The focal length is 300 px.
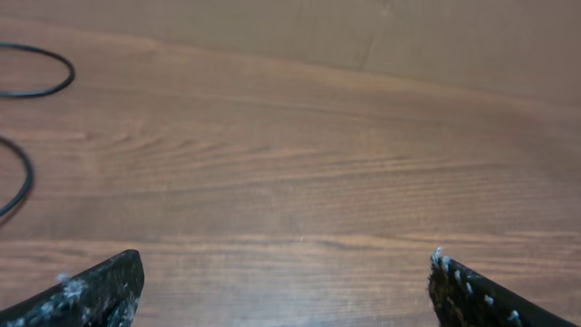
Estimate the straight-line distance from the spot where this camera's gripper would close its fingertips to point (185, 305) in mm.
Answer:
135

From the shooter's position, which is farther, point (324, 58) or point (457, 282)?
point (324, 58)

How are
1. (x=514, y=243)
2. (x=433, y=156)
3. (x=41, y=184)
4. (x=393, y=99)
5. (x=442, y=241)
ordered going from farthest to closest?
(x=393, y=99)
(x=433, y=156)
(x=514, y=243)
(x=442, y=241)
(x=41, y=184)

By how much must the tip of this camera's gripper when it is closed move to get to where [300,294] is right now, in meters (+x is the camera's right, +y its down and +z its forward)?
(0.007, 0.063, 0.123)

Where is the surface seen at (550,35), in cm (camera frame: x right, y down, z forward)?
(53.0, -26.3, 59.9)

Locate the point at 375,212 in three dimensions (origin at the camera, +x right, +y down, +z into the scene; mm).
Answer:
(85, 48, 299)

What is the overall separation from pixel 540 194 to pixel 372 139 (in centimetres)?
23.9

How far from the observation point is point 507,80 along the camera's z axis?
2.155 ft

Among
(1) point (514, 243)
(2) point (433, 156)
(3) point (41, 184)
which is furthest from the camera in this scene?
(2) point (433, 156)

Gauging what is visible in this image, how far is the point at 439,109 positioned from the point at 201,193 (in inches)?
17.73

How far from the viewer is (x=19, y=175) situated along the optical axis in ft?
0.778

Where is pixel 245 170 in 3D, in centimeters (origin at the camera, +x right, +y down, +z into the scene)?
(-4.7, 0.6, 30.1)

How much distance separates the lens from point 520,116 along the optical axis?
1.936 ft

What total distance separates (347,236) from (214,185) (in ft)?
0.430

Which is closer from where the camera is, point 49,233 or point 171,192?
point 49,233

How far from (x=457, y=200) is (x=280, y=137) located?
0.725 ft

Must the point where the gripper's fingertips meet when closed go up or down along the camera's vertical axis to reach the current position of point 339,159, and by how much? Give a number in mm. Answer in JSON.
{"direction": "up", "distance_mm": 39}

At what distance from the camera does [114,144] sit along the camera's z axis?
28.5 centimetres

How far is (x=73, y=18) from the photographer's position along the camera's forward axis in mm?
429

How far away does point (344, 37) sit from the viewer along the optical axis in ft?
1.724

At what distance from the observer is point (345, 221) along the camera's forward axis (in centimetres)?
28.1

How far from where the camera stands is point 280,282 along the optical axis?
22.2cm

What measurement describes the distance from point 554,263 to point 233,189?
338mm

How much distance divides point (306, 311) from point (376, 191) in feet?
0.521

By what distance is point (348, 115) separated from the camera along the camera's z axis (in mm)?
433

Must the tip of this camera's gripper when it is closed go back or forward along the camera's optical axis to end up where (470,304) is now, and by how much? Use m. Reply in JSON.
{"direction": "back", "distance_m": 0.020}
